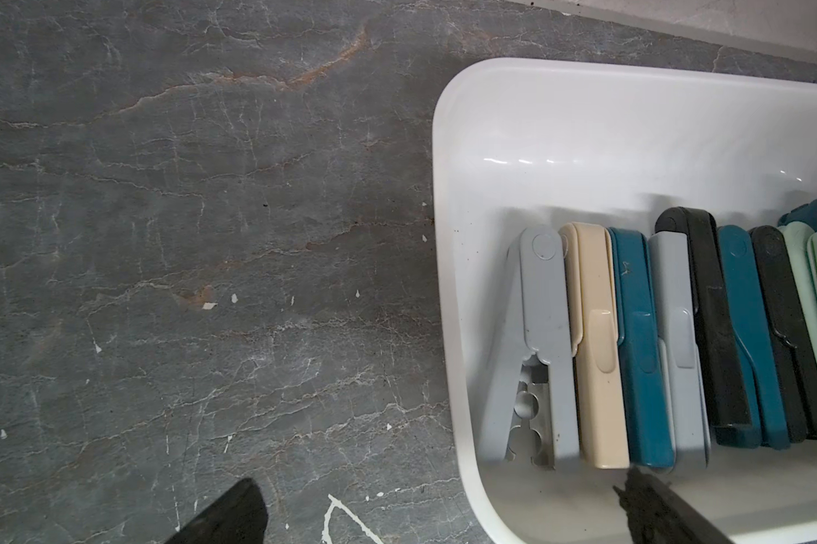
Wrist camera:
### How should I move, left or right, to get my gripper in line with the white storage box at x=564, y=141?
Right

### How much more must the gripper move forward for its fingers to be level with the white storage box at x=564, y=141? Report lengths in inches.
9in

